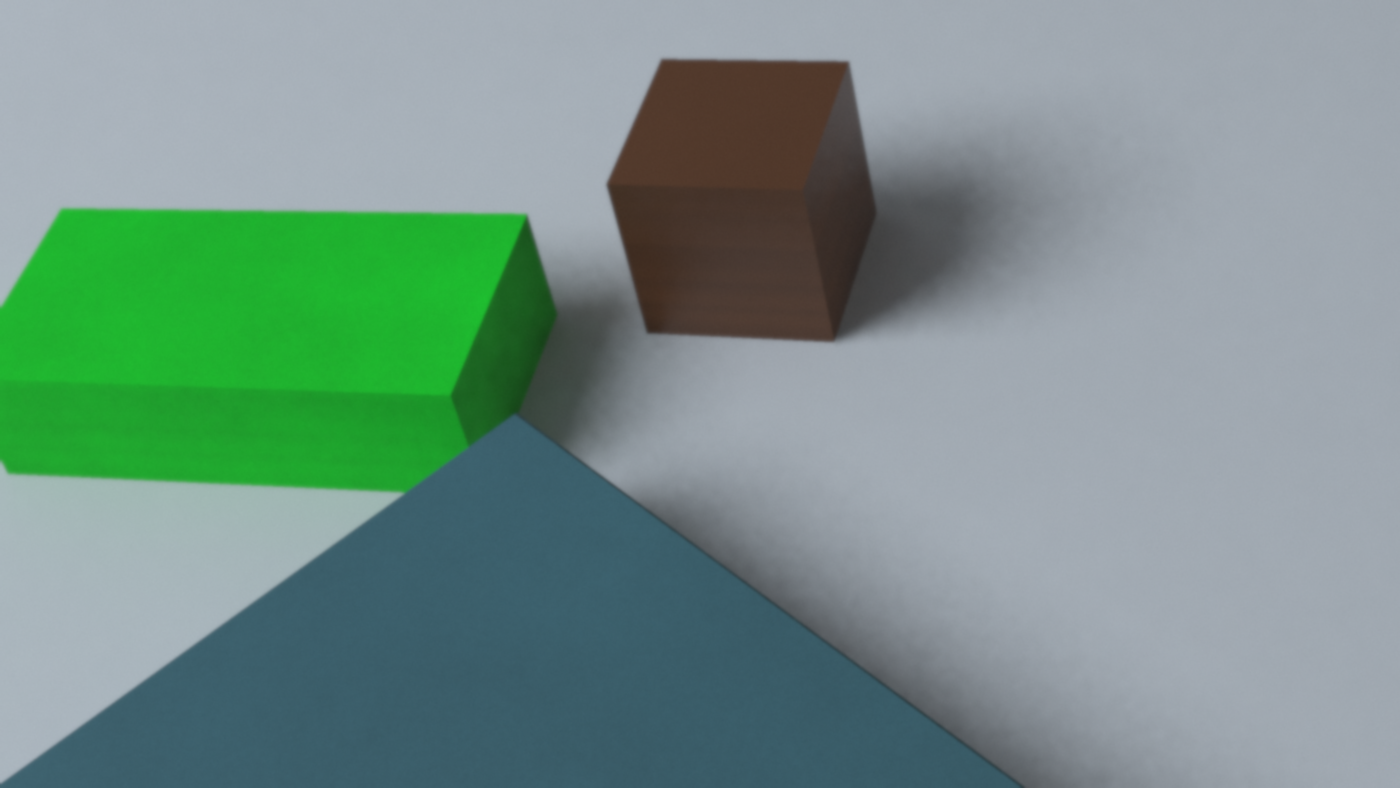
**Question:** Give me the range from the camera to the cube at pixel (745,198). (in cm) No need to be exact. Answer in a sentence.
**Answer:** From where the picture was taken, the cube at pixel (745,198) is about 41 centimeters away.

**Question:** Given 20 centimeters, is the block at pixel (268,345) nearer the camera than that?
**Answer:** no

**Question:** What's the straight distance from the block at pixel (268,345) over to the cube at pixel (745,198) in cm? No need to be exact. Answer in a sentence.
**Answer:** The Euclidean distance from the block at pixel (268,345) to the cube at pixel (745,198) measures 8 centimeters.

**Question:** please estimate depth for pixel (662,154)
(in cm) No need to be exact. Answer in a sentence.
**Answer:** Along the camera's viewing axis, pixel (662,154) is 41 centimeters out.

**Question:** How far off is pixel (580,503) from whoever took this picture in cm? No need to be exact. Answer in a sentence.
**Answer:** By my estimate, pixel (580,503) is 37 centimeters from the camera.

